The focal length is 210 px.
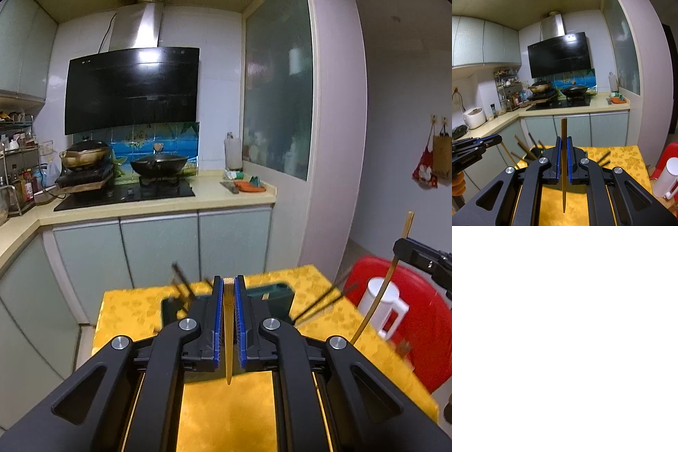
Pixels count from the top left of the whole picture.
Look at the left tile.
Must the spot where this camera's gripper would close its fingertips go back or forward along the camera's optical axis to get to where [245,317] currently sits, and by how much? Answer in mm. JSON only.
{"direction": "back", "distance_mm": 48}

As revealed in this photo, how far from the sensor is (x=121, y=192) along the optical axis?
3.394 feet

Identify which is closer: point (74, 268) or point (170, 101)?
point (74, 268)

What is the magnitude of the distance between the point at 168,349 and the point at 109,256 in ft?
3.364

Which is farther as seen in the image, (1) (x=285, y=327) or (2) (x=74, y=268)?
(2) (x=74, y=268)

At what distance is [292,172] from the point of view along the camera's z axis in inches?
36.25

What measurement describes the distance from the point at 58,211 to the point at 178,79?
100.0cm

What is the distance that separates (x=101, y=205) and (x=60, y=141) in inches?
29.46

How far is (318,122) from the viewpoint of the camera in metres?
0.690

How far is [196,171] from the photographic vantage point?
4.790 ft

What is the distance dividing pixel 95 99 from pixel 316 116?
3.913ft

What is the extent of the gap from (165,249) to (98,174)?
510 millimetres

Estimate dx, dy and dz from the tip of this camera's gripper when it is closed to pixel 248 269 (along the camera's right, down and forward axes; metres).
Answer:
(0.128, 0.209, 1.085)

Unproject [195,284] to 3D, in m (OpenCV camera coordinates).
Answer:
(-0.085, 0.166, 0.588)

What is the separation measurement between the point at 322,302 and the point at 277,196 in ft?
2.132

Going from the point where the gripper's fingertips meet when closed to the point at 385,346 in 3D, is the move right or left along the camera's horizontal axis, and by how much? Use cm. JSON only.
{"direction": "right", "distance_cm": 38.7}

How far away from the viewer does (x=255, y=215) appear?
108.0 cm

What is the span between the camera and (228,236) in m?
1.080

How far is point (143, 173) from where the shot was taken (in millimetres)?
1033

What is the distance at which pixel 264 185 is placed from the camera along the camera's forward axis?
3.746 feet

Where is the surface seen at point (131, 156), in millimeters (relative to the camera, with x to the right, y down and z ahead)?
(-627, -469, 1277)

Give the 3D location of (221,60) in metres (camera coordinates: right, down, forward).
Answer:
(-0.030, -1.169, 1.179)

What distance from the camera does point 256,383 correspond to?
0.315m

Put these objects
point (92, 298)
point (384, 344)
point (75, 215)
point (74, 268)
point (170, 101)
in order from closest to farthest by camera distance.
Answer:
point (384, 344) → point (75, 215) → point (74, 268) → point (92, 298) → point (170, 101)

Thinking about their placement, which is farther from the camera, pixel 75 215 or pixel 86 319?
pixel 86 319

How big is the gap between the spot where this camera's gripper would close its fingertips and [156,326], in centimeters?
39.6

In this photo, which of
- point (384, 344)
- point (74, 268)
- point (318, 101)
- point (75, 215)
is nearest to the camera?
point (384, 344)
